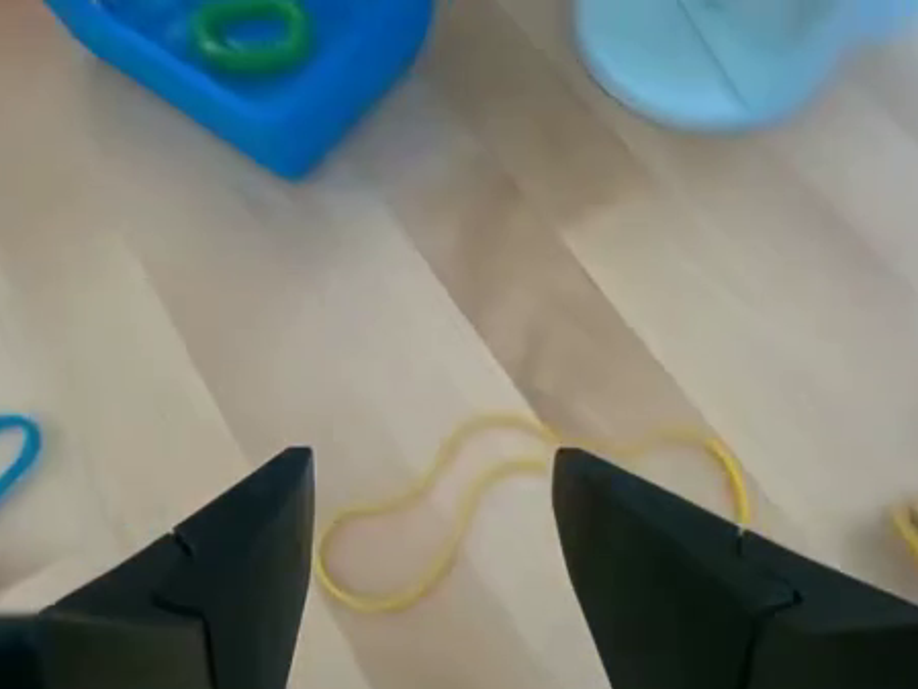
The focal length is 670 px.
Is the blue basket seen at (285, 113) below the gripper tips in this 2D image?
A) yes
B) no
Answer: B
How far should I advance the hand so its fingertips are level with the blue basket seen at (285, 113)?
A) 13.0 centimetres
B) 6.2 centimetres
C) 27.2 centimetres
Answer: A
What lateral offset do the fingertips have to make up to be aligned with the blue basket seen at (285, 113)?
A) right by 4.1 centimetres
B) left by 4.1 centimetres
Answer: B
